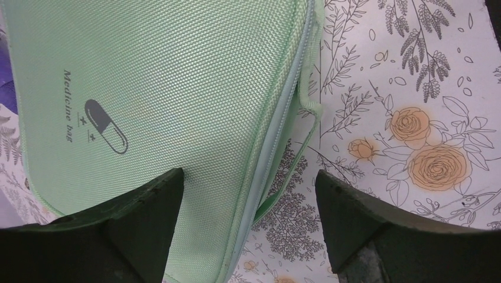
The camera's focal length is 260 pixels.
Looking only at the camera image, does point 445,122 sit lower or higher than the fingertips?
Higher
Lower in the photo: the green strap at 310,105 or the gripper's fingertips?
The gripper's fingertips
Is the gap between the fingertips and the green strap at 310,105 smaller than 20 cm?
Yes
